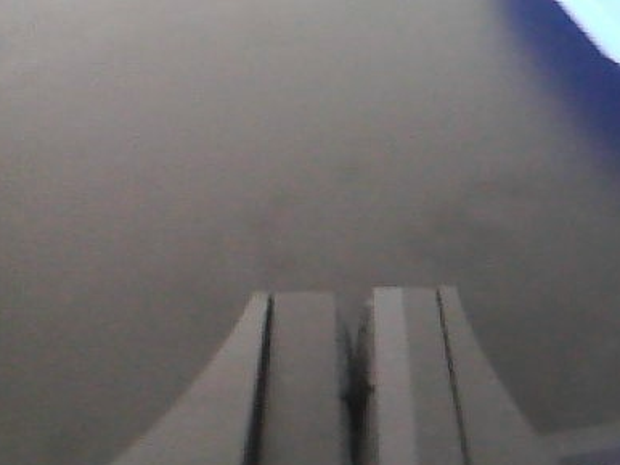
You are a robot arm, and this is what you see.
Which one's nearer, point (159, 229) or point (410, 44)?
The closer one is point (159, 229).
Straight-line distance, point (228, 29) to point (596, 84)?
Straight line: 22.3 centimeters.
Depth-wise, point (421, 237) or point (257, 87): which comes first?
Point (421, 237) is in front.
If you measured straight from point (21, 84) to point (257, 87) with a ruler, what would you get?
Around 14.8 centimeters.
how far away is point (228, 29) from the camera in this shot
47.8 centimeters.
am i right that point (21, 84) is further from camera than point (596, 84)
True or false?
true
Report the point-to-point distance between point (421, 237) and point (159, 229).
Just about 11.2 centimeters.
